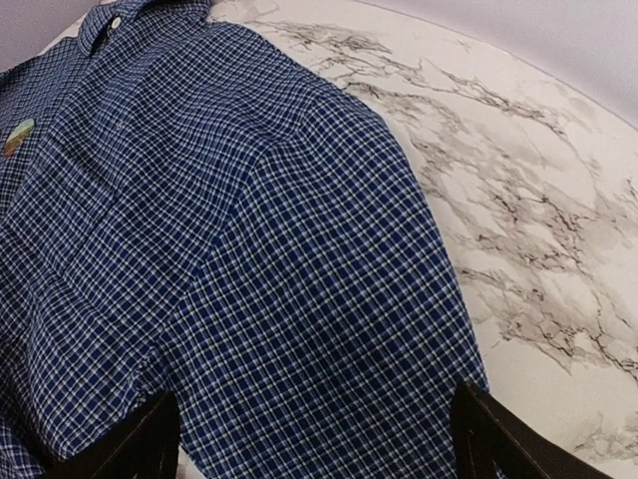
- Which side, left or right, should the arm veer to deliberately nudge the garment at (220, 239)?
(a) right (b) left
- (b) left
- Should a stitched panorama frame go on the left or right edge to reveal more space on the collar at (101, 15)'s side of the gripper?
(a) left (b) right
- (a) left
